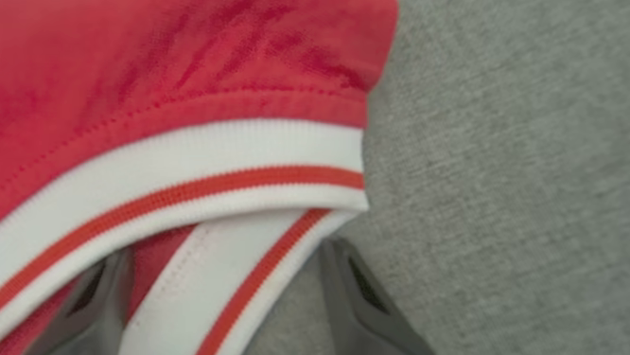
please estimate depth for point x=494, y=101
Approximately 108 mm.

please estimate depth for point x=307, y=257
Approximately 96 mm.

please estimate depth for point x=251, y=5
Approximately 97 mm.

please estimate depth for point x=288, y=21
Approximately 99 mm.

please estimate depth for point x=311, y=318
Approximately 93 mm.

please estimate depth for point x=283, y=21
Approximately 99 mm.

